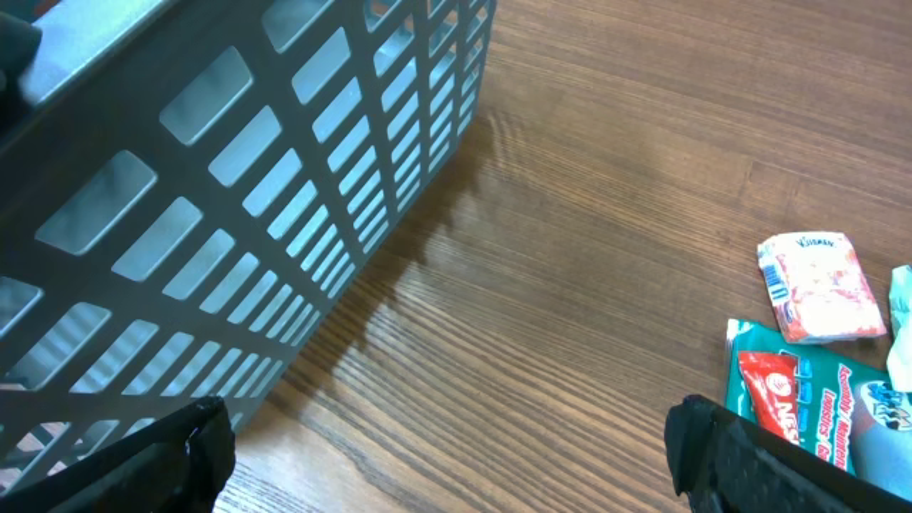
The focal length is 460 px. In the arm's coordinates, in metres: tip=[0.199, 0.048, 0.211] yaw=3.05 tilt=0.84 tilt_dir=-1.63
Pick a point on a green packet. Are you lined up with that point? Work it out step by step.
Green packet: pixel (852, 411)
Spot straight below the gripper: (466, 435)
Gap right in the image ≈ 0.245 m
Gap up in the image ≈ 0.016 m
Image right, in the arm's axes = (cos(yaw), sin(yaw)) = (cos(3.05), sin(3.05)) = (-0.996, 0.091)
Image up, in the arm's axes = (-sin(yaw), cos(yaw)) = (-0.091, -0.996)
Move = gap right * image right + gap up * image up = 0.245 * (-0.996, 0.091) + 0.016 * (-0.091, -0.996) = (-0.245, 0.006) m
New position = tip + move = (0.199, 0.048) + (-0.245, 0.006) = (-0.046, 0.054) m
Distance to move = sqrt((-0.245)^2 + 0.006^2) = 0.245 m
Lined up (within 0.02 m)? 0.245 >= 0.02, so no
